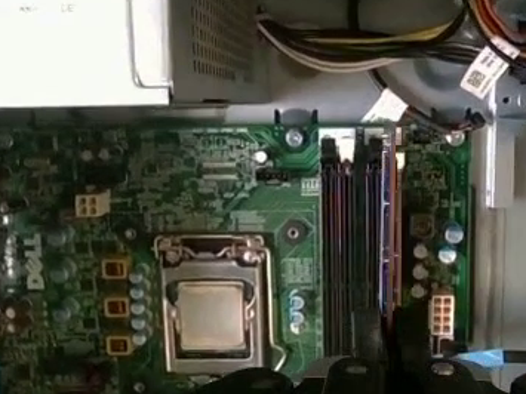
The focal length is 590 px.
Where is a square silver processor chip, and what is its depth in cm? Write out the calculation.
Location: (212, 308)
Endpoints: (210, 280), (214, 353)
Size in pixels = sqrt((214 - 210)^2 + (353 - 280)^2) = 73 px
Physical size ≈ 3.5 cm
Depth = focal length * physical size / size in pixels = 590 * 3.5 / 73 = 28.3 cm
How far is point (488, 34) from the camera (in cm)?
22.9
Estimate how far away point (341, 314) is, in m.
0.27
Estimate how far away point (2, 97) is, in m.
0.12
